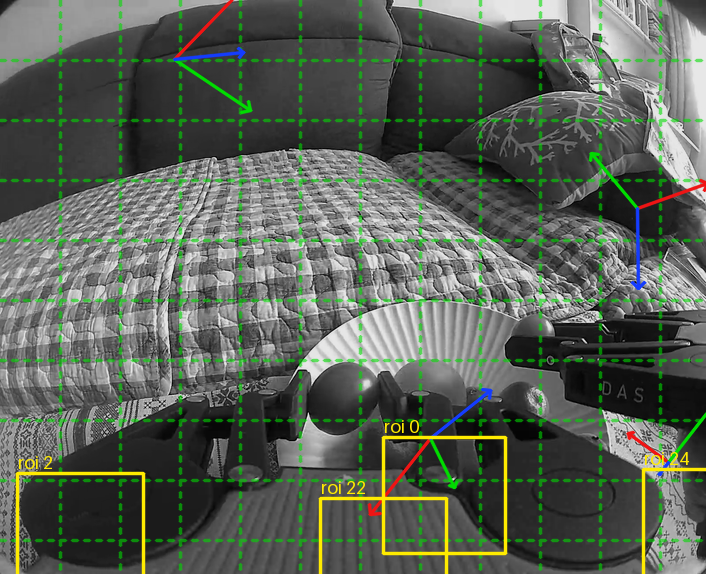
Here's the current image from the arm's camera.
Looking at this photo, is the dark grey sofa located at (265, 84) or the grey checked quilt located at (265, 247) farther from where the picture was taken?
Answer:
The dark grey sofa.
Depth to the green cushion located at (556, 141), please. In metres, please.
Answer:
0.343 m.
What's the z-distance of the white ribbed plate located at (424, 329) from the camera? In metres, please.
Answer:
0.241 m.
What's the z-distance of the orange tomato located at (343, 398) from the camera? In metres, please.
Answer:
0.129 m.
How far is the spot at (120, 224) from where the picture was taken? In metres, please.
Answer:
0.318 m.
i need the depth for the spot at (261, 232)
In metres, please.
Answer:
0.302 m.
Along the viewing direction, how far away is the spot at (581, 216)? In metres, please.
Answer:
0.354 m.
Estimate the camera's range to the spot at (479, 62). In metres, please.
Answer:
0.609 m.
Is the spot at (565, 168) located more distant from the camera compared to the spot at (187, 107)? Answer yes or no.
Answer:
No.
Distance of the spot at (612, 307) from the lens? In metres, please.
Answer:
0.256 m.
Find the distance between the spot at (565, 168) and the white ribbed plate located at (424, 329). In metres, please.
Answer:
0.316 m.
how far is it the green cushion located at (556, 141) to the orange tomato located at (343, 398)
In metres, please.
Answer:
0.446 m.
